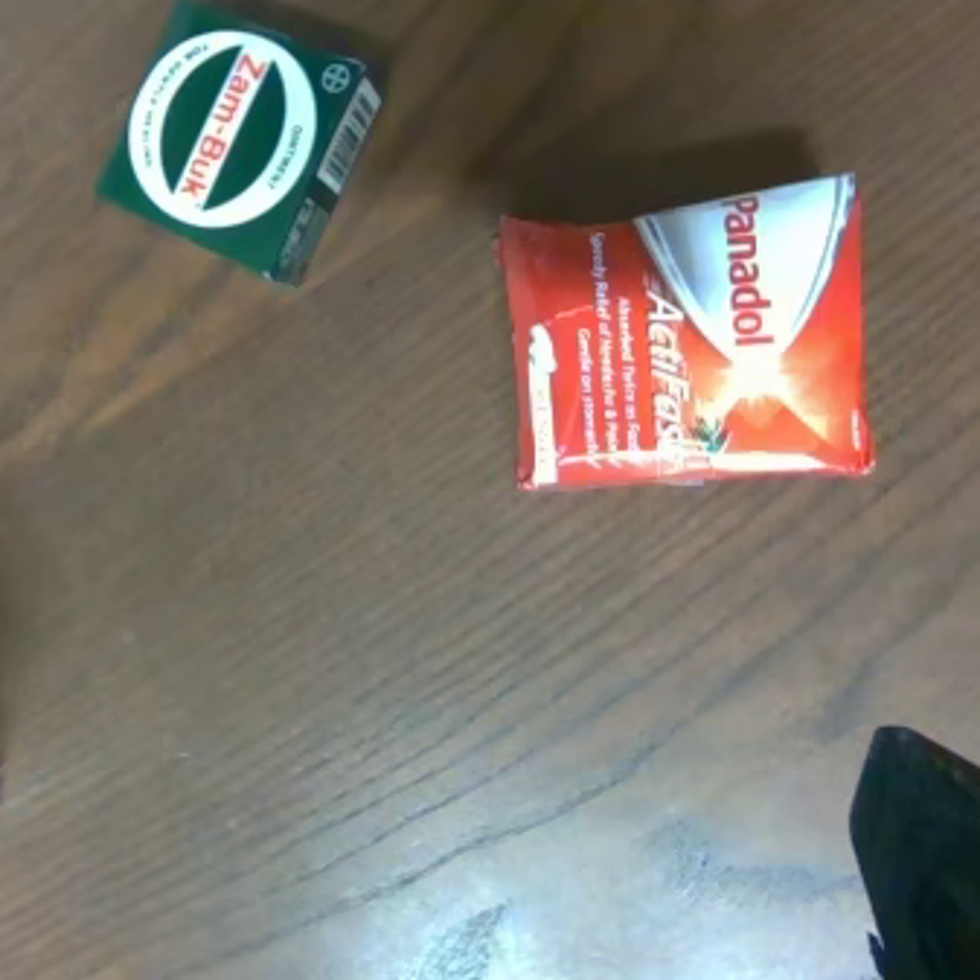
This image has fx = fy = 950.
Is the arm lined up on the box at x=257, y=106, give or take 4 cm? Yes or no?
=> no
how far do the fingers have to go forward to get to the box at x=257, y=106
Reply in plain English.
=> 20 cm.
